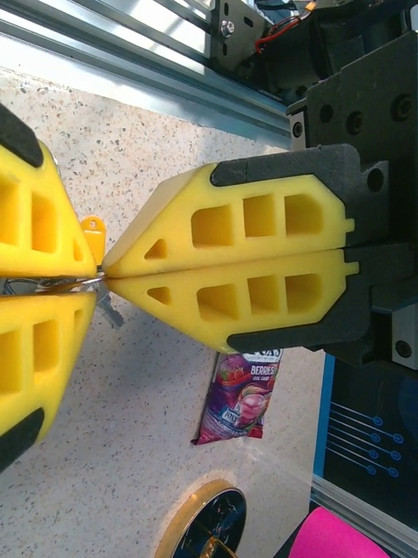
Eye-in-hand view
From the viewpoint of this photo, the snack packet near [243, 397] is 41.1 centimetres away.
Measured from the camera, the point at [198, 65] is 32.5 centimetres away.
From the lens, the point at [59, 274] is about 7.1 centimetres away.
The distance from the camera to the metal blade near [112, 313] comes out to 29.7 centimetres.
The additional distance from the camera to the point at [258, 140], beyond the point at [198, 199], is 33.2 centimetres.
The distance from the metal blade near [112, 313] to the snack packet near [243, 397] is 20.4 centimetres.
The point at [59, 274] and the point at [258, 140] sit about 39.5 centimetres from each other.
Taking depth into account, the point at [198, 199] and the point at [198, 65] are 30.5 centimetres apart.
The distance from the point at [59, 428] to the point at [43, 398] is 25.1 centimetres.
